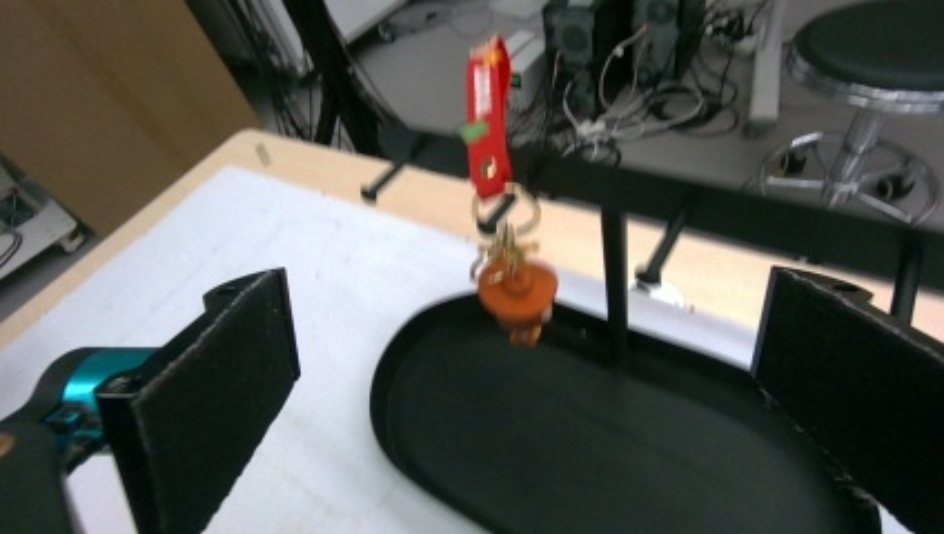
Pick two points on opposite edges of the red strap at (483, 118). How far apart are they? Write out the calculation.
Actual span ≈ 1.6 cm
Opposite edges: (468, 119), (503, 118)
Span in the image = √((503 - 468)² + (119 - 118)²) = 35 px
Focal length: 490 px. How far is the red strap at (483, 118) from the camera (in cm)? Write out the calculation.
Depth = focal length · actual span / span in the image = 490 · 1.6 / 35 = 22.4 cm
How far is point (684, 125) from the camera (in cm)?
145.7
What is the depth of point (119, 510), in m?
0.353
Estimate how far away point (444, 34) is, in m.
2.289
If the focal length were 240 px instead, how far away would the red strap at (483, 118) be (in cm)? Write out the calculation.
Depth = focal length · actual span / span in the image = 240 · 1.6 / 35 = 11.0 cm
